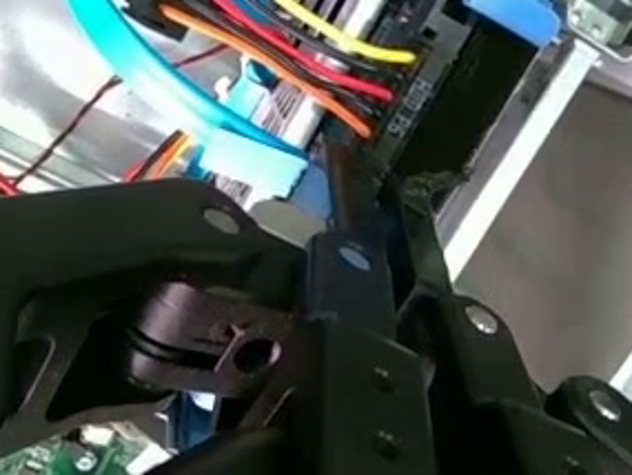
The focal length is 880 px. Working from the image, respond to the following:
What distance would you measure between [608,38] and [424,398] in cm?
10.1

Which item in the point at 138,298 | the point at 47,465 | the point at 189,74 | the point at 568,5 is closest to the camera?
the point at 138,298

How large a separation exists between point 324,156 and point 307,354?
2.64 inches

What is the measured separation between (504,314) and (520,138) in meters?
0.119

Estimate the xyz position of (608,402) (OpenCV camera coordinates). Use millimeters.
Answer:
(39, 22, 117)

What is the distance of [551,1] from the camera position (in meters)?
0.158

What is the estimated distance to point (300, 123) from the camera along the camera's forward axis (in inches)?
6.75

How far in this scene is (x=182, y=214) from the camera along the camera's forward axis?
110 mm

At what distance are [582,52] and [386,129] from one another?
42 millimetres

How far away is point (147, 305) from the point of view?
106mm

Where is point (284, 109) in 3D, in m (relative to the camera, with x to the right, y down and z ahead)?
(-0.007, -0.027, 0.190)

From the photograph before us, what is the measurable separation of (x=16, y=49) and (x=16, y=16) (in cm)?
1.1

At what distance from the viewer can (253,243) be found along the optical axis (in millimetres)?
113

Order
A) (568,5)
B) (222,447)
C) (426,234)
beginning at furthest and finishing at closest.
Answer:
(568,5), (426,234), (222,447)

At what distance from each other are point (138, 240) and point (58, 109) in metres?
0.226

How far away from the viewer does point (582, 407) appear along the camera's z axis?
0.114 meters

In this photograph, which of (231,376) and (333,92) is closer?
(231,376)

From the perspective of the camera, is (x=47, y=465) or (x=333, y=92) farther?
(x=47, y=465)

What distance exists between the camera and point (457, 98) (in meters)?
0.164

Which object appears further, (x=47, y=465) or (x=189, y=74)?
(x=47, y=465)

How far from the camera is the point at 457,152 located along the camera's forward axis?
168 millimetres

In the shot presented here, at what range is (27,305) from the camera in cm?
8.4

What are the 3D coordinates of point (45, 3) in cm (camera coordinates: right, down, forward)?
(-9.2, -7.9, 29.7)
